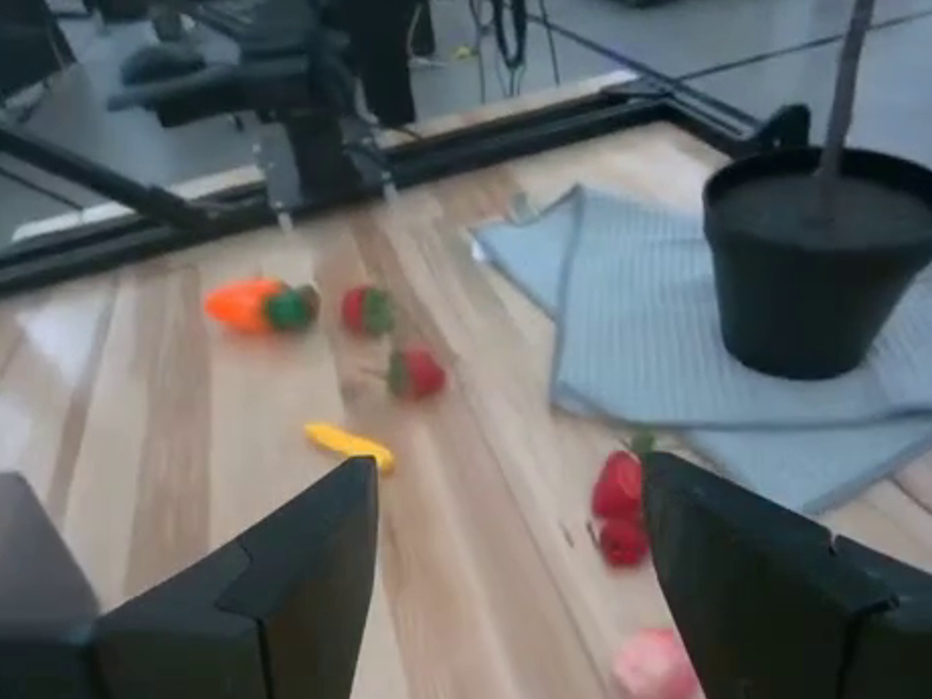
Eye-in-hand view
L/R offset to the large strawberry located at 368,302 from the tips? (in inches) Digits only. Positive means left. +3
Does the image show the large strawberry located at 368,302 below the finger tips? no
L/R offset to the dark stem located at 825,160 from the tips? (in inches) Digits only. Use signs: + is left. -7
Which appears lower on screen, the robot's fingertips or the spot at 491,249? the robot's fingertips
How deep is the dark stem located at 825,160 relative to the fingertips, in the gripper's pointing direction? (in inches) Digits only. 10
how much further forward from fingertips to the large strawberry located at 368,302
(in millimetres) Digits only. 363
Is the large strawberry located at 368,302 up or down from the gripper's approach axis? down
